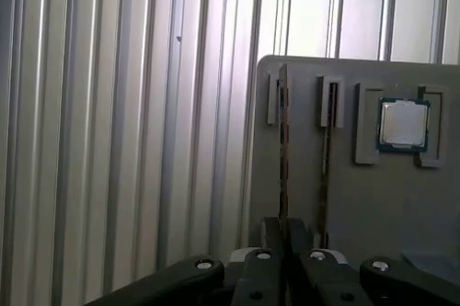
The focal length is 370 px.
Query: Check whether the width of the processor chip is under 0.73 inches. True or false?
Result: False
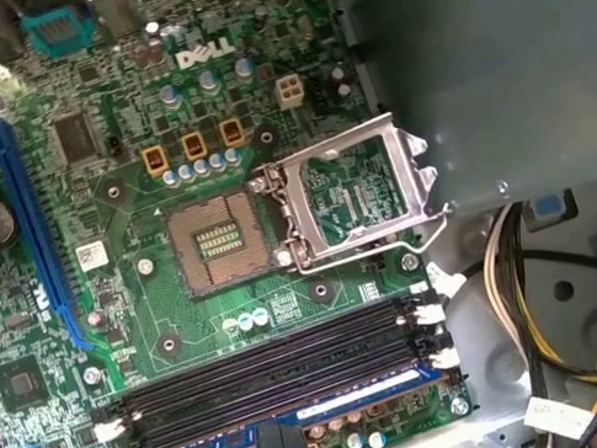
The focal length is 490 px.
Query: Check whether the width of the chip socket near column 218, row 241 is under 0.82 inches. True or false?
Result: False
